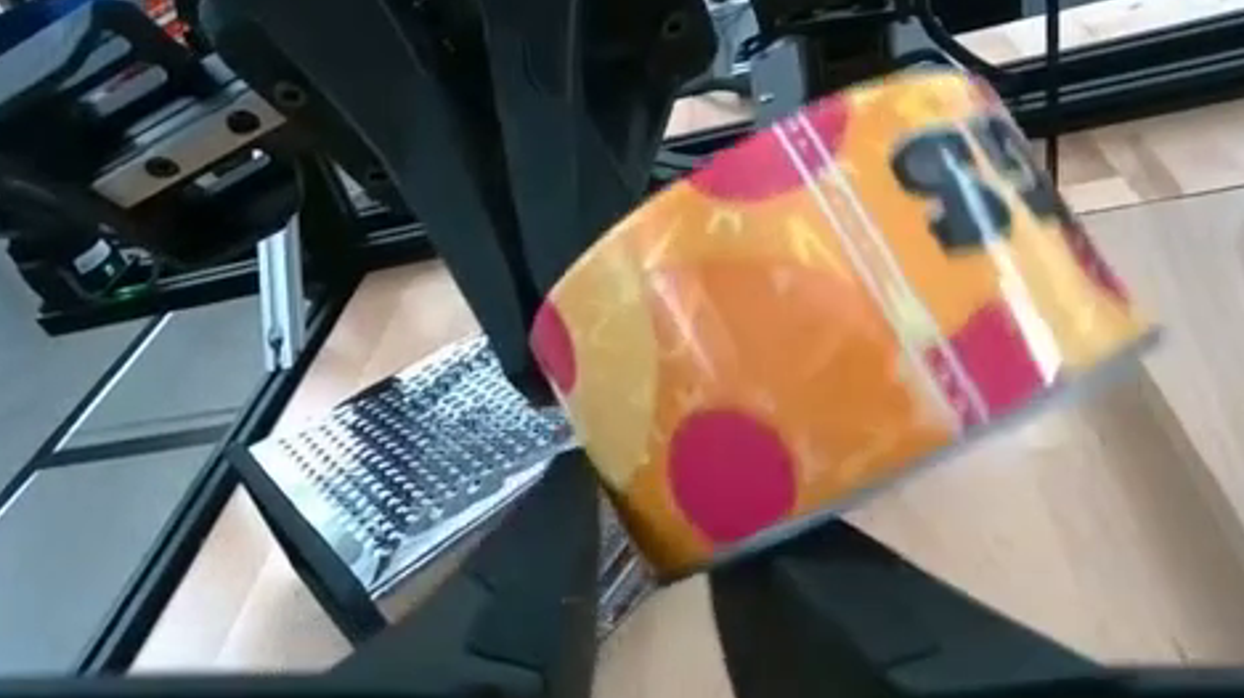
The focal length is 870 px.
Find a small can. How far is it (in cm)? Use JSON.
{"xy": [855, 293], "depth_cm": 7.4}
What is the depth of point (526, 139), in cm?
12.3
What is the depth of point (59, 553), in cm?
173.6
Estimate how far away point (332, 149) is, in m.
0.160
